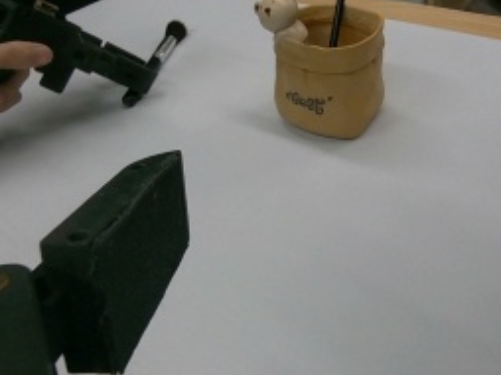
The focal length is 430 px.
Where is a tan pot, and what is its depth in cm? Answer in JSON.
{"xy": [330, 81], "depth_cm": 28.7}
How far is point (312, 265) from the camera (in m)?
0.240
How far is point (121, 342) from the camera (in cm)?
6.9
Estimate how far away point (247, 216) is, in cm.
27.3
